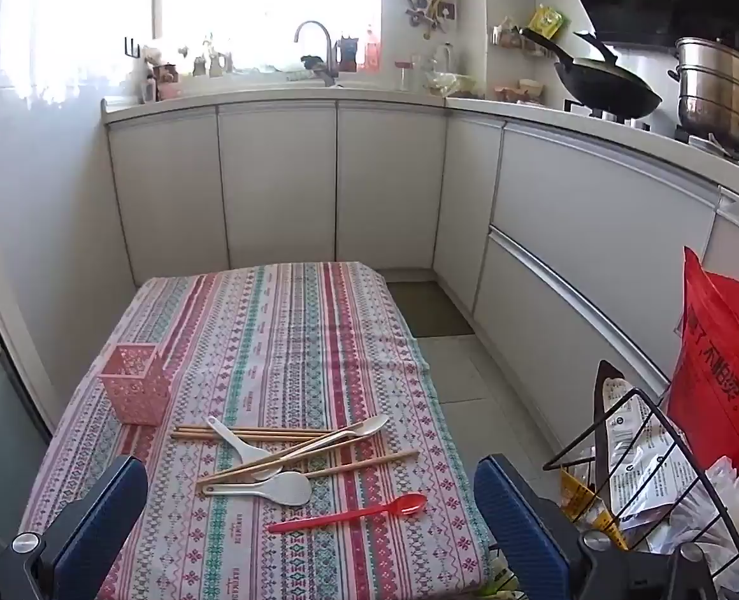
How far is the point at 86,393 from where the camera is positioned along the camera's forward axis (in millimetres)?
514

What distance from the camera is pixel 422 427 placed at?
54.2 centimetres

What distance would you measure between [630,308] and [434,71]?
1.419 meters

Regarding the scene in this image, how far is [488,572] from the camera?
0.354 metres

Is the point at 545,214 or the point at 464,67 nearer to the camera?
the point at 545,214

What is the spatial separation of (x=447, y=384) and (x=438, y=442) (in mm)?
615

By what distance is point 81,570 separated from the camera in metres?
0.055

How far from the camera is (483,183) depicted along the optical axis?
1148 millimetres

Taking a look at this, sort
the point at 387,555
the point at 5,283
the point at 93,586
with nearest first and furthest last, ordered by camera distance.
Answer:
the point at 93,586, the point at 387,555, the point at 5,283

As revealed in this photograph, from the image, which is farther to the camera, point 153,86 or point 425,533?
point 153,86

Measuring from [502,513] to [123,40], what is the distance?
177.4cm

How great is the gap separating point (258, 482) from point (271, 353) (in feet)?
0.893

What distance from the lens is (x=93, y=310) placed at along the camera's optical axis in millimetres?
982

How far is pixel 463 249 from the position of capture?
132.7 centimetres

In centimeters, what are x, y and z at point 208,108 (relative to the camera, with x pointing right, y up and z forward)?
(-51.0, 66.2, 112.3)

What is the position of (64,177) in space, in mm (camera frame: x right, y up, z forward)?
(-813, 374, 796)

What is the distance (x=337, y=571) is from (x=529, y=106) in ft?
3.300

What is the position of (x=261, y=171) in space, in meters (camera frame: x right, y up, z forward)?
(-0.360, 0.456, 1.274)

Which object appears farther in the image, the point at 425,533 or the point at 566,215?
the point at 566,215

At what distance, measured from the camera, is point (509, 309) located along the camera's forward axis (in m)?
1.069

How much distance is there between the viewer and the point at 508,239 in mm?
1049

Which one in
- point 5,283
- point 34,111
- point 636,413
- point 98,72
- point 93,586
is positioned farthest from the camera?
point 98,72

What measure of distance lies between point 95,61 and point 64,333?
914 millimetres
